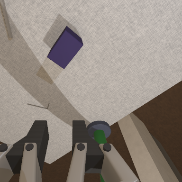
1. For alignment with the driver bit located at (6,18), is a rightward move of the end effector required?
no
2. What is the vertical displacement of the driver bit located at (6,18) from the gripper axis in the gripper's own frame? Answer in a sentence.
In the eye-in-hand camera, the up/down gap between the gripper's aim and the driver bit located at (6,18) is 6.4 cm up.
3. Which way, up or down in the wrist camera picture, should the jaws move so they point straight at the block located at (65,48)? Answer in a sentence.
In the wrist camera frame, the gripper points at the block located at (65,48) by going up.
